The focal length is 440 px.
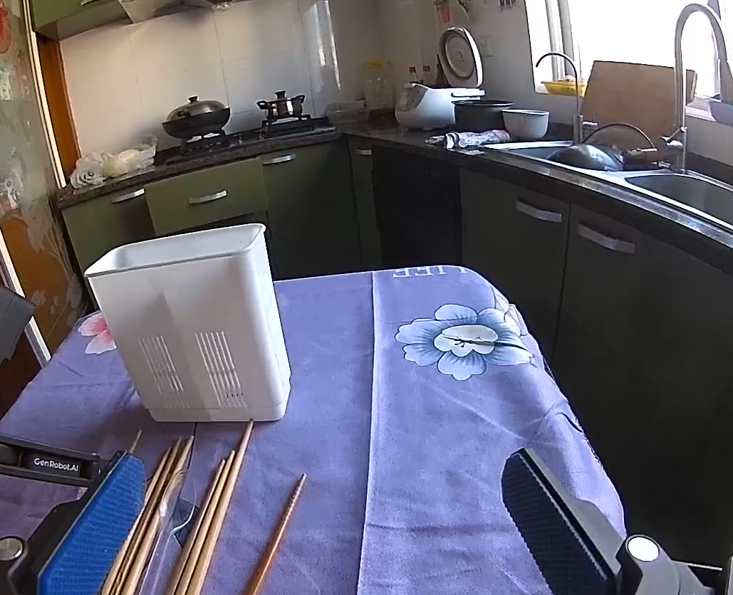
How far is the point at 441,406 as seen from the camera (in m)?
0.36

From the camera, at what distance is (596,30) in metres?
1.16

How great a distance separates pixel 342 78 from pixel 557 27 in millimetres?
1287

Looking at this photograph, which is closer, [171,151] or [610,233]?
[610,233]

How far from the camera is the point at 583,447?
299 mm

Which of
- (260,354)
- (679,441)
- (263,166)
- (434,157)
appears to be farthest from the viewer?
(263,166)

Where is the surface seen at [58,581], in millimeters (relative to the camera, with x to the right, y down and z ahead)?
(-59, 55, 56)

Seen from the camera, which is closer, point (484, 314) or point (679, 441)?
point (484, 314)

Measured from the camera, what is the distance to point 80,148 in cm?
185.1

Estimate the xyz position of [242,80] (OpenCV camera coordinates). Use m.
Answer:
(-0.620, -1.169, 2.061)

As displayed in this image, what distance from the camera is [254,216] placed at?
181.6 centimetres

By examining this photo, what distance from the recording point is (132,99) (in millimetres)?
1876

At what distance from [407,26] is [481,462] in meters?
2.27

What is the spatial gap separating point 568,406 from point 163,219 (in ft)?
5.33

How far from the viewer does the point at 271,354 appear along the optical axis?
0.33m

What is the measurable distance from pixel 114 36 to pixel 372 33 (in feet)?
4.63

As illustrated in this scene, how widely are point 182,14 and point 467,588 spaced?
2.50 m

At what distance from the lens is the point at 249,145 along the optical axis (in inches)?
68.26

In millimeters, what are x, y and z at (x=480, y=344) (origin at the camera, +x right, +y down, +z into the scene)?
(116, 46, 434)

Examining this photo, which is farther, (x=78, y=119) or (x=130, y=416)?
(x=78, y=119)

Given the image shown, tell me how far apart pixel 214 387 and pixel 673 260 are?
2.078ft

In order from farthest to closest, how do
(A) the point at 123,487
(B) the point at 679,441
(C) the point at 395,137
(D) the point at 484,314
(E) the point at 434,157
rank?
(C) the point at 395,137 → (E) the point at 434,157 → (B) the point at 679,441 → (D) the point at 484,314 → (A) the point at 123,487

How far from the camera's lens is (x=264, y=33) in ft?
6.57
